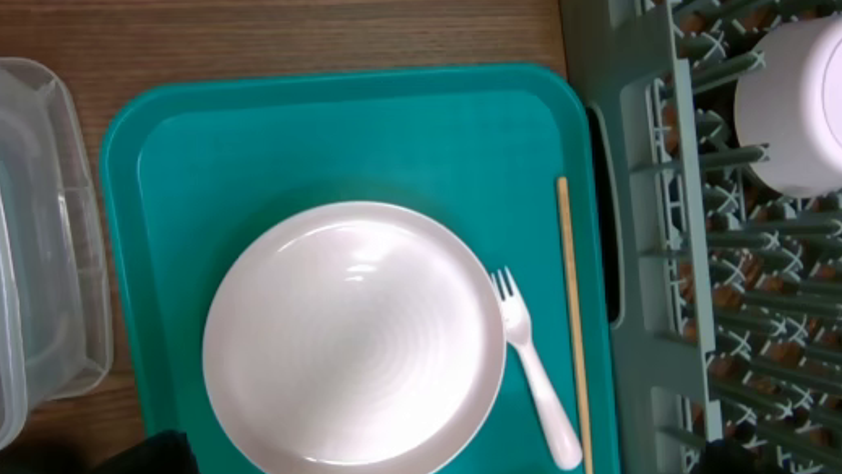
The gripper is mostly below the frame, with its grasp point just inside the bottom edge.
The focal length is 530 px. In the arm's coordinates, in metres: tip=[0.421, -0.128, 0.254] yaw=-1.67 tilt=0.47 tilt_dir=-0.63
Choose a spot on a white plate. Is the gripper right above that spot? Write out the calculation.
White plate: pixel (357, 346)
Where the gripper would land: (348, 303)
Error right in the picture ~ 0.006 m
Error up in the picture ~ -0.029 m
Picture right, in the arm's axes = (cos(yaw), sin(yaw)) = (cos(-1.67), sin(-1.67)) = (-0.099, -0.995)
Picture up, in the arm's axes = (-sin(yaw), cos(yaw)) = (0.995, -0.099)
Move = error right * picture right + error up * picture up = 0.006 * (-0.099, -0.995) + (-0.029) * (0.995, -0.099) = (-0.029, -0.003) m
Goal = tip + move = (0.421, -0.128) + (-0.029, -0.003) = (0.392, -0.131) m
Length of the move = sqrt((-0.029)**2 + (-0.003)**2) = 0.029 m
Lined up (within 0.02 m)? 0.029 >= 0.02, so no
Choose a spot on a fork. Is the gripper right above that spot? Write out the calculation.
Fork: pixel (560, 434)
Where the gripper would land: (348, 303)
Error right in the picture ~ 0.147 m
Error up in the picture ~ -0.096 m
Picture right, in the arm's axes = (cos(yaw), sin(yaw)) = (cos(-1.67), sin(-1.67)) = (-0.099, -0.995)
Picture up, in the arm's axes = (-sin(yaw), cos(yaw)) = (0.995, -0.099)
Move = error right * picture right + error up * picture up = 0.147 * (-0.099, -0.995) + (-0.096) * (0.995, -0.099) = (-0.110, -0.137) m
Goal = tip + move = (0.421, -0.128) + (-0.110, -0.137) = (0.311, -0.265) m
Length of the move = sqrt((-0.110)**2 + (-0.137)**2) = 0.176 m
Lined up (within 0.02 m)? 0.176 >= 0.02, so no
